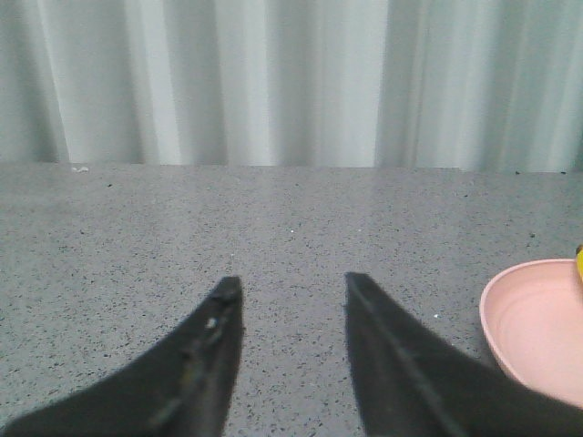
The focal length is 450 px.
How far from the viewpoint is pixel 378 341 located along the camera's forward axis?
3.64 inches

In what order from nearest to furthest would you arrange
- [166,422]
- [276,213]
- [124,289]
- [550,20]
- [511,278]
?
1. [166,422]
2. [511,278]
3. [124,289]
4. [276,213]
5. [550,20]

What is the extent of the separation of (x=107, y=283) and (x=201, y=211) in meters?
0.16

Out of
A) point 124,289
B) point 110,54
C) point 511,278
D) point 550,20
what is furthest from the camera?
point 110,54

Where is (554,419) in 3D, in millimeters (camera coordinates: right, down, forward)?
(32, 27, 55)

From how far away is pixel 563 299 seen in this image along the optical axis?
363mm

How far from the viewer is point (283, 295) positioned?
1.253 feet

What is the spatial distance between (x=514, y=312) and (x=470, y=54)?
1.282 feet

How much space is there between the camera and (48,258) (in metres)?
0.44

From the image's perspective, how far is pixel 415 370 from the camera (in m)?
0.08

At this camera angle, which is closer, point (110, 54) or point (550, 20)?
point (550, 20)

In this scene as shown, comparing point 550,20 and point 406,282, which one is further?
point 550,20

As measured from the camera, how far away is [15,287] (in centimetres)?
39.7

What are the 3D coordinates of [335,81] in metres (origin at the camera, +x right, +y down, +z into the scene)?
(0.062, -0.170, 0.642)

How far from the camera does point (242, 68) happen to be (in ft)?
2.11

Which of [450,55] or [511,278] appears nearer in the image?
[511,278]

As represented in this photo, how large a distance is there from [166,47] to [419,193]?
398mm

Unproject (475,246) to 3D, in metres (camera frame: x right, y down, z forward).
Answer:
(0.185, 0.046, 0.454)

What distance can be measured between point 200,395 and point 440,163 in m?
0.65

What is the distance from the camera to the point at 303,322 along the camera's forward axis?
0.35 meters

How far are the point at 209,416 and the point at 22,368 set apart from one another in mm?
292

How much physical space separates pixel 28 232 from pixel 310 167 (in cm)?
36.7

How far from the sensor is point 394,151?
2.220 feet
